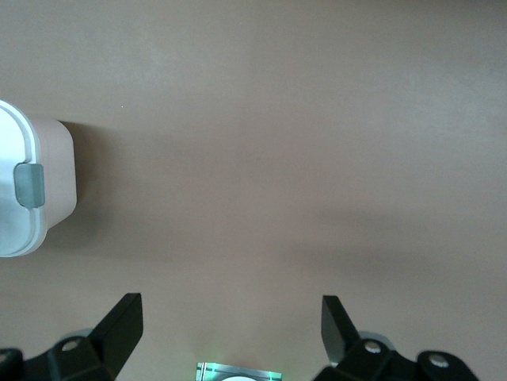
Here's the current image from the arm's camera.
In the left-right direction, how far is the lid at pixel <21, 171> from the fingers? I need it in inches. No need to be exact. 12 in left
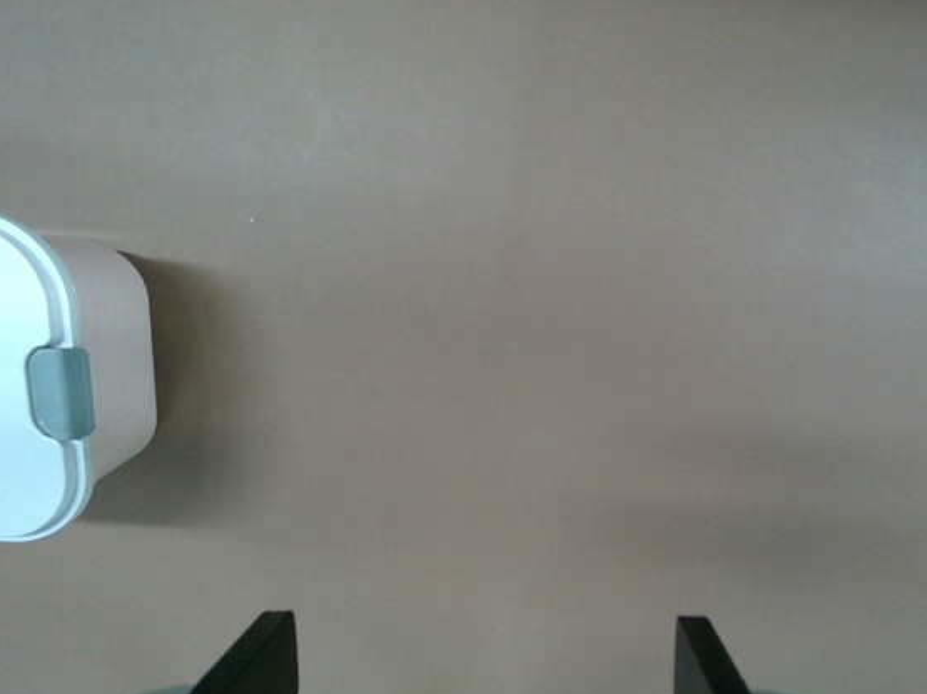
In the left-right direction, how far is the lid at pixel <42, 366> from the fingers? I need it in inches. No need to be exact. 12 in left
